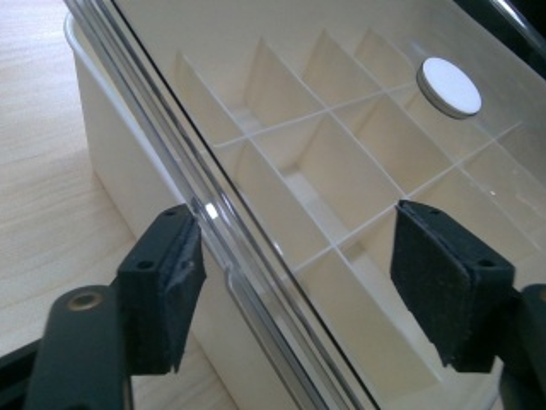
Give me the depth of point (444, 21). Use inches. Somewhere near 11.8 inches.
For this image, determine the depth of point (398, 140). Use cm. About 24.0 centimetres.
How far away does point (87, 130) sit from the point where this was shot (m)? About 0.165 metres from the camera.
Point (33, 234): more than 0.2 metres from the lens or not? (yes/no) No
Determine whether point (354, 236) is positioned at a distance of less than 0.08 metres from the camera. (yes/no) No
